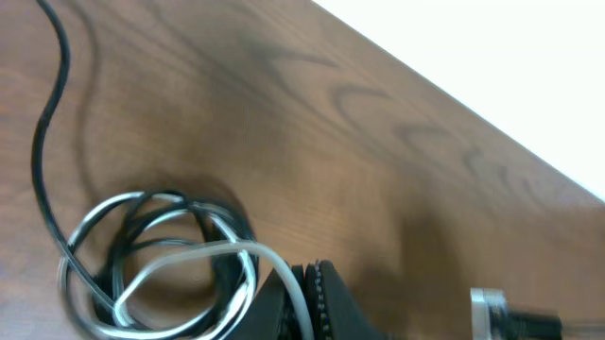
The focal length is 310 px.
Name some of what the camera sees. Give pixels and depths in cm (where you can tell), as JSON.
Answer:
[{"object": "white cable", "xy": [193, 250]}, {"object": "counter", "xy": [359, 142], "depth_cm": 35.0}, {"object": "black cable", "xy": [38, 142]}]

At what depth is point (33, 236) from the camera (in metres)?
0.192

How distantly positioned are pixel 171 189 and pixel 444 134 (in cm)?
37.1

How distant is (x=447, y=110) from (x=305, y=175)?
10.85 inches

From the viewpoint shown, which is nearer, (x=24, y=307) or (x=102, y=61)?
(x=24, y=307)

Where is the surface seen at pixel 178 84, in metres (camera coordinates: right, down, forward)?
(-0.107, -0.072, 0.257)

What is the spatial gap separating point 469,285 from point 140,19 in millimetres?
474

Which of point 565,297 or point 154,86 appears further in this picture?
point 565,297

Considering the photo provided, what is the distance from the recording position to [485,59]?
391 millimetres

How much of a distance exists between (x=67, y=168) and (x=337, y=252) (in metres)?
0.234

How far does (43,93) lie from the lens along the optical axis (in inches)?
8.22

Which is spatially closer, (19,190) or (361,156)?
(19,190)

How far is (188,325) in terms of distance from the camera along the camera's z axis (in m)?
0.215

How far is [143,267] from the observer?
8.65 inches

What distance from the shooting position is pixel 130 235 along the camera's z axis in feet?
0.718

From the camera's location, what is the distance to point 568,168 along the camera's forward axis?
61.5cm

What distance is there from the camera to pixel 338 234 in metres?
0.312

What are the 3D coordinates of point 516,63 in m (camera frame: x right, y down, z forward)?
(0.272, -0.137, 0.390)
